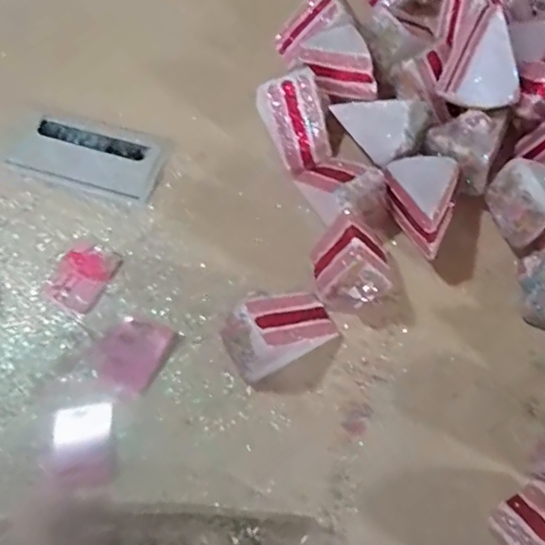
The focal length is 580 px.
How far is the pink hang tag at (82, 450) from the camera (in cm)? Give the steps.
Edges: (83, 404), (83, 487)
True size ≈ 6.8 cm
Size in pixels = 487 - 404 = 83 px
Depth = focal length × true size / size in pixels = 580 × 6.8 / 83 = 47.5 cm
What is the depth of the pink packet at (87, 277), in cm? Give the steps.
Edges: (101, 247), (63, 306)
True size ≈ 6.5 cm
Size in pixels = √((101 - 63)² + (306 - 247)²) = 70 px
Depth = focal length × true size / size in pixels = 580 × 6.5 / 70 = 53.9 cm
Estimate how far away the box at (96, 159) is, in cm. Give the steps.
Edges: (13, 144), (157, 181)
True size ≈ 15.3 cm
Size in pixels = √((157 - 13)² + (181 - 144)²) = 149 px
Depth = focal length × true size / size in pixels = 580 × 15.3 / 149 = 59.6 cm
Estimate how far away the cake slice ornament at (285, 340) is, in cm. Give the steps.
Edges: (229, 354), (321, 301)
True size ≈ 8.7 cm
Size in pixels = √((321 - 229)² + (354 - 301)²) = 106 px
Depth = focal length × true size / size in pixels = 580 × 8.7 / 106 = 47.6 cm
